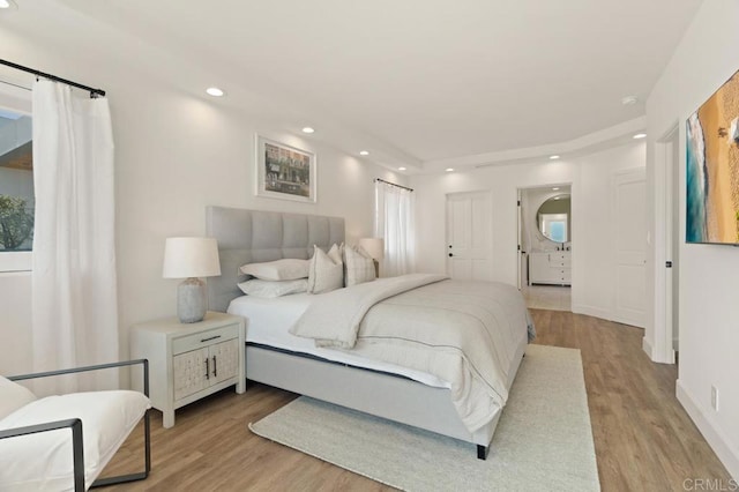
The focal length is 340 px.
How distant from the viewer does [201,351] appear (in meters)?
2.35

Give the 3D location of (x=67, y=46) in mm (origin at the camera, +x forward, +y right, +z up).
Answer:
(2148, -1890, 1247)

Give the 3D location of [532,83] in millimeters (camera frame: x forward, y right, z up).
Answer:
(3000, 1428, 1418)

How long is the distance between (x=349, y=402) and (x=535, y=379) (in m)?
1.64

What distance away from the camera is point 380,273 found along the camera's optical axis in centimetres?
547

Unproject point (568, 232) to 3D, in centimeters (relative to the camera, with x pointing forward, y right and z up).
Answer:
(791, 459, 31)

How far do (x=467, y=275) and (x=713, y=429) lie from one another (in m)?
4.53

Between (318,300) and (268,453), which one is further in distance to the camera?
(318,300)

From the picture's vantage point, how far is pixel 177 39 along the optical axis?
7.43ft

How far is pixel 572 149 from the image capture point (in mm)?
4820

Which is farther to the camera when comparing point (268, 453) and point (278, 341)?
point (278, 341)

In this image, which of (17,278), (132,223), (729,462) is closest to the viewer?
(729,462)

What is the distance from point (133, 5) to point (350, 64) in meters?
1.38

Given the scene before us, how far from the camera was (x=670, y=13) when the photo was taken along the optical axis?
2.08 metres

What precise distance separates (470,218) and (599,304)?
7.92ft

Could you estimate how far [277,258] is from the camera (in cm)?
349

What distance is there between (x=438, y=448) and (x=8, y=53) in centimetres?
328

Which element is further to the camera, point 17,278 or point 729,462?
point 17,278

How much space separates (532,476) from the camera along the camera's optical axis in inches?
66.6

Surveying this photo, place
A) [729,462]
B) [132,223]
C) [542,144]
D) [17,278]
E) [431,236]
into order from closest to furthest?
[729,462]
[17,278]
[132,223]
[542,144]
[431,236]

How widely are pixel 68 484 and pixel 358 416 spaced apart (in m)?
1.52

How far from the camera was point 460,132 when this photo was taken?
4383 millimetres

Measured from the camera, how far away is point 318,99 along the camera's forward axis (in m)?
3.29
